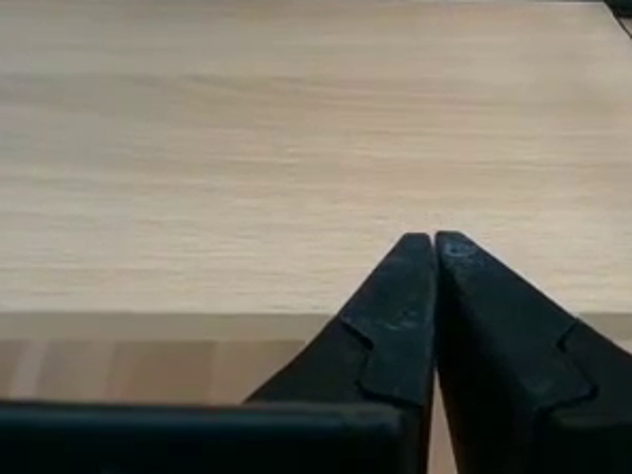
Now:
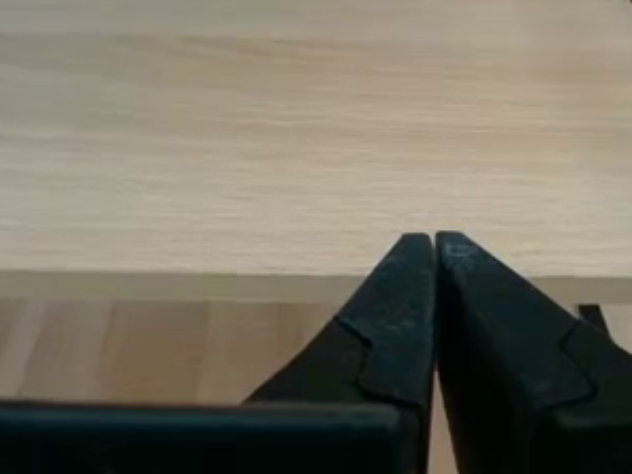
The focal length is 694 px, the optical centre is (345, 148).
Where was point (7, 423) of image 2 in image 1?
on the gripper
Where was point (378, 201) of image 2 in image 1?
[381, 239]
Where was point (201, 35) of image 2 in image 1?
[205, 72]
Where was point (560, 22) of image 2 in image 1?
[558, 55]
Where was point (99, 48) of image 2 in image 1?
[104, 86]
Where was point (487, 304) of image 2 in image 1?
on the gripper
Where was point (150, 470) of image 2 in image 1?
on the gripper
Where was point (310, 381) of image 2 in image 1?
on the gripper
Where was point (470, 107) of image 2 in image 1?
[470, 142]
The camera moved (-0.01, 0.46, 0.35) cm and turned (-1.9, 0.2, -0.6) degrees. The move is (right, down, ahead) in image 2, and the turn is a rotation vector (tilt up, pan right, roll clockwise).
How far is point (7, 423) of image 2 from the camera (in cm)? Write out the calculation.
Same point in image 1: it moves with the camera, so can't triangulate
Depth by eye: about 3.5 cm
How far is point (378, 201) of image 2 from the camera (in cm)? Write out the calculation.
Same point in image 1: (381, 239)
Lens distortion: small
With the camera's turn undone = (381, 239) rotated by (1.9, -0.2, 0.6) degrees = (378, 216)
Parallax in y = 216 - 201 = 15 px
Pixels from centre = 216 - 148 = 68 px
Depth = (focal length * move down - pixels from centre * move ahead) / parallax = (694 * 0.46 - 68 * 0.35) / 15 = (319.24 - 23.8) / 15 = 295.44 / 15 = 19.7 cm
